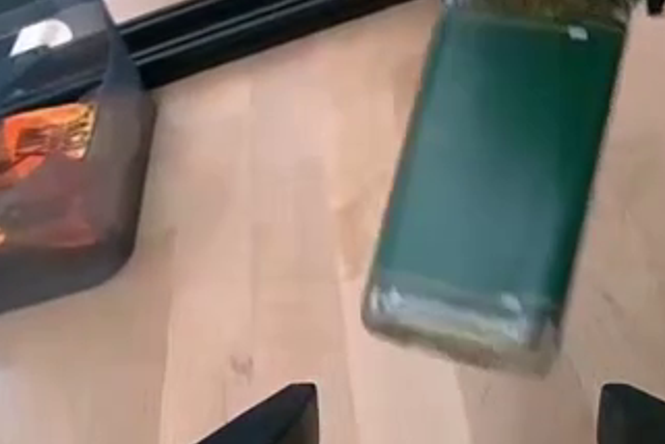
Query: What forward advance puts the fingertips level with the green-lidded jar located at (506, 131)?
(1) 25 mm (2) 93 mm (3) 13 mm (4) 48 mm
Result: 4
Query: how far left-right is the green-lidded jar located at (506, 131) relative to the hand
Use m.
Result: Right by 0.012 m
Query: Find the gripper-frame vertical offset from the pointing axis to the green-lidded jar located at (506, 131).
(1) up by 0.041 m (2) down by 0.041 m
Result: 1
